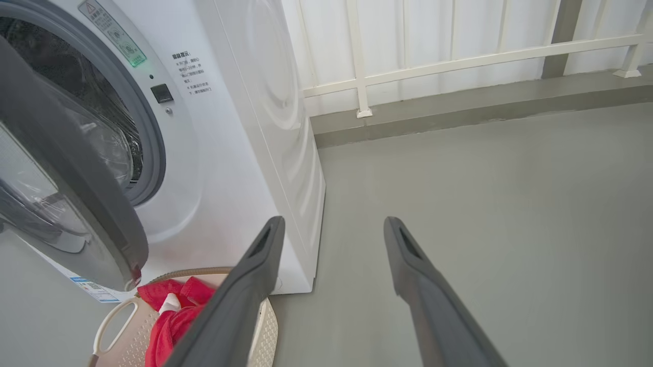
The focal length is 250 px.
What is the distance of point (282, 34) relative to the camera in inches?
23.01

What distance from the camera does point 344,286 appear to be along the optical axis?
59.8cm

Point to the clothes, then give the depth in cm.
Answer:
[173, 316], 43.5 cm

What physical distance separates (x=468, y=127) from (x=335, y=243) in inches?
34.28

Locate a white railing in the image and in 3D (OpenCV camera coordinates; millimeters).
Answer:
(460, 63), at (607, -638, 1121)

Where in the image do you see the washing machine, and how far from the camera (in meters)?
(245, 128), 0.344 meters

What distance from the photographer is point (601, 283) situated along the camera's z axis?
476mm

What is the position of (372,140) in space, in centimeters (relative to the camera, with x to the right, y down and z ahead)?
(21.9, -30.7, 121.8)

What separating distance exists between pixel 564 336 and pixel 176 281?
75.2 cm

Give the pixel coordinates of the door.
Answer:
(67,168)

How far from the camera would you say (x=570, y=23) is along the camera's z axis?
39.96 inches

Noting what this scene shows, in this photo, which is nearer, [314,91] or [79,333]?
[79,333]

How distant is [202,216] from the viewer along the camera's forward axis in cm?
43.9

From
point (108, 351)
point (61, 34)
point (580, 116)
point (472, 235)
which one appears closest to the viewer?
point (61, 34)

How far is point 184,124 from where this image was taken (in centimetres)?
35.5

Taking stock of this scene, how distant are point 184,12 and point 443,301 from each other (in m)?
0.353

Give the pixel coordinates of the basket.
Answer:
(117, 325)

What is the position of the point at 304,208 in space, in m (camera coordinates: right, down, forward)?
(-0.053, 0.011, 0.601)

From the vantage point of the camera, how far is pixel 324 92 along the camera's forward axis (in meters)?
1.250

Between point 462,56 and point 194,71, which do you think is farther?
point 462,56

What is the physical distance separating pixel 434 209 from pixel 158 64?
71.5 centimetres

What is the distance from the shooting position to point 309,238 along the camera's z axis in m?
0.620
